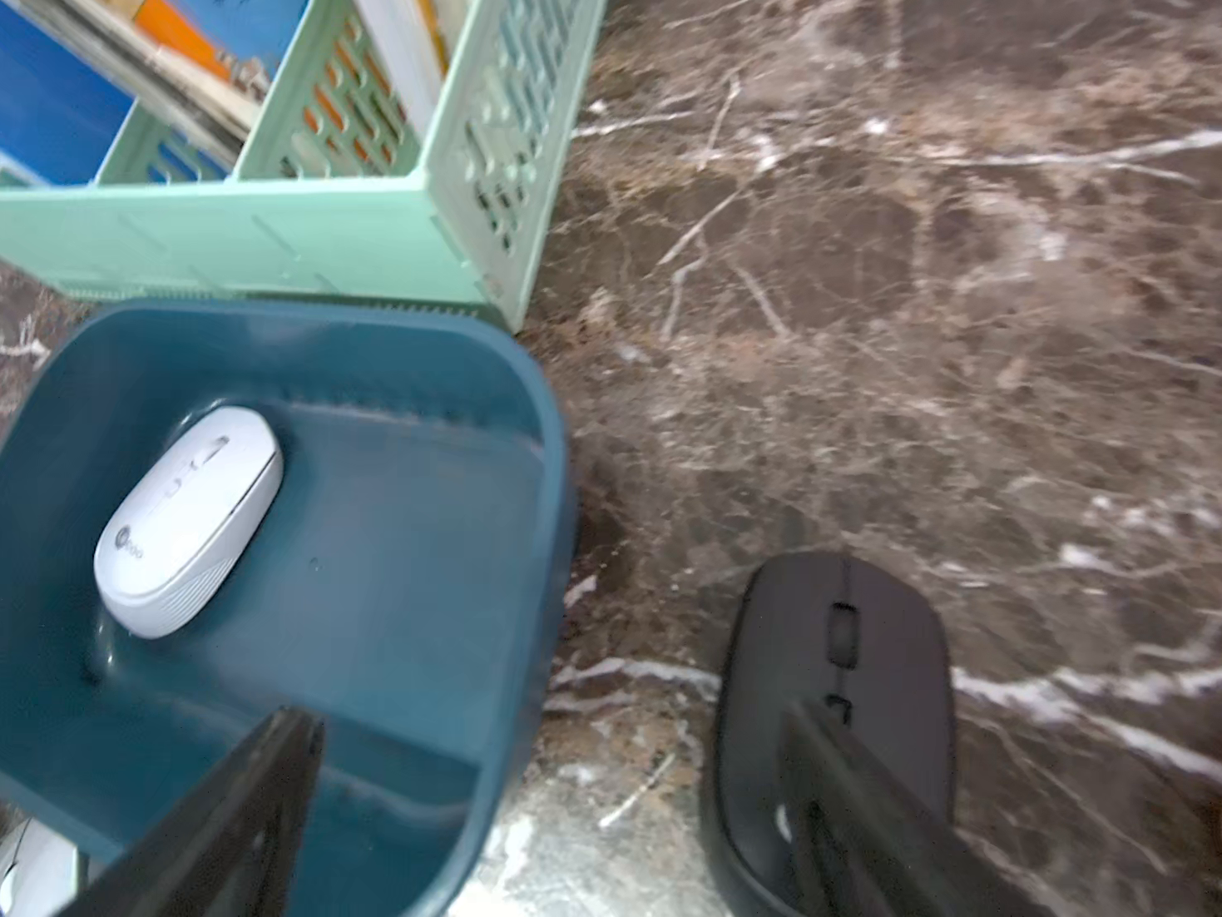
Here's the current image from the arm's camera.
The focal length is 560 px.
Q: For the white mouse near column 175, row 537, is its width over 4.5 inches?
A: Nope
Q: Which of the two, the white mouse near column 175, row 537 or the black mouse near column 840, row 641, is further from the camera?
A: The white mouse
